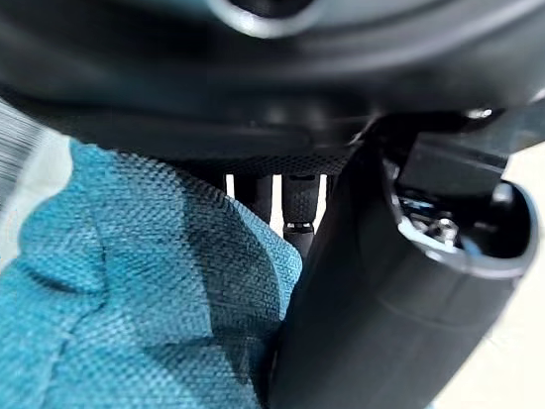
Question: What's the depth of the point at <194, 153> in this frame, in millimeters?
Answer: Around 67 mm.

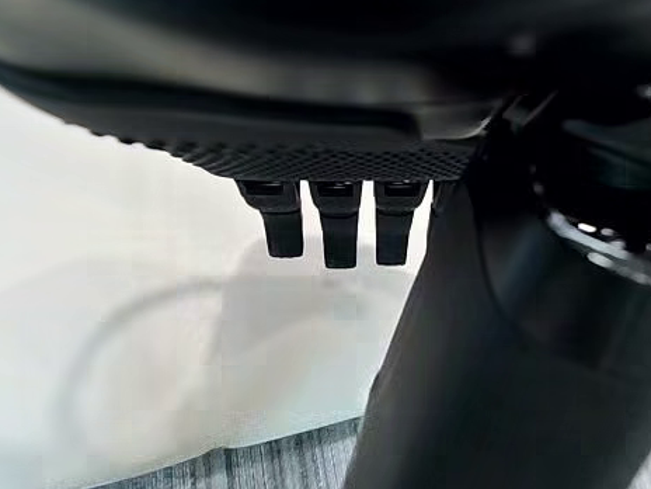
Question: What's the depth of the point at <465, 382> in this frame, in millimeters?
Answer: Around 64 mm.

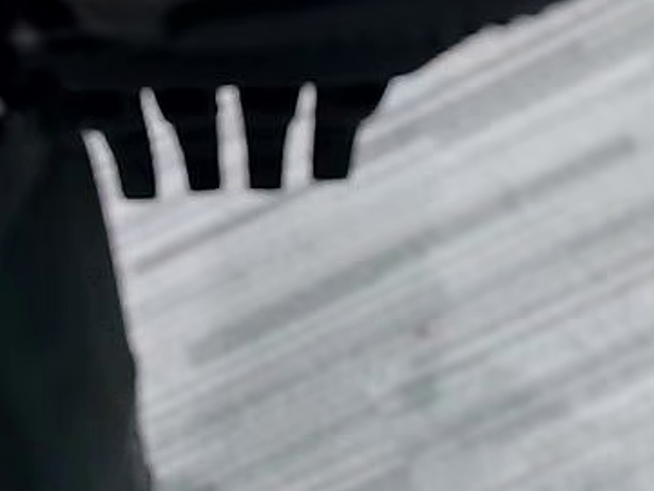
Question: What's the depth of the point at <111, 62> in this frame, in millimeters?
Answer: Around 62 mm.

